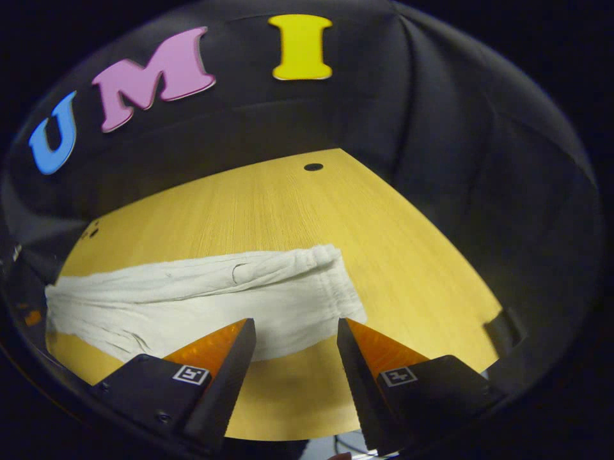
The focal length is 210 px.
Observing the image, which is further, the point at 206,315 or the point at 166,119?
the point at 166,119

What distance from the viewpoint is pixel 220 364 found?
0.07 metres

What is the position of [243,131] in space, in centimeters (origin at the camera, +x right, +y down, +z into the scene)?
(-17.6, -32.0, 50.1)

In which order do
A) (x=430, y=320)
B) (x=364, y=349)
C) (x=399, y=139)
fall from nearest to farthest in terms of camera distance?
(x=364, y=349) < (x=430, y=320) < (x=399, y=139)

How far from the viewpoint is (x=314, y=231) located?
0.35 m

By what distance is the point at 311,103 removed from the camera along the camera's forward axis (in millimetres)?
486

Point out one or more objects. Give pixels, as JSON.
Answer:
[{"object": "gathered waist", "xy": [328, 259]}]

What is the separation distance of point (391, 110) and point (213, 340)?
754 millimetres

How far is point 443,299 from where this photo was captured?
205 mm

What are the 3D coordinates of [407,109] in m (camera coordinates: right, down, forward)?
(0.341, -0.457, 0.512)

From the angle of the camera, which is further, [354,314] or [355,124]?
[355,124]

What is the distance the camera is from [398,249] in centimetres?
28.9

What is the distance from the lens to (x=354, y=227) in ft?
1.14

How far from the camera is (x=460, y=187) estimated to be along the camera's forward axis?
519 millimetres

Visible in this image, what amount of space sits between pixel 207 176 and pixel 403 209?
0.62 metres

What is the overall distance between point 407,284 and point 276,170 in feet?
1.67

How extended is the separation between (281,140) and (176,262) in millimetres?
481

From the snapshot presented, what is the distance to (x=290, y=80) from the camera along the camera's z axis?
40.4 centimetres
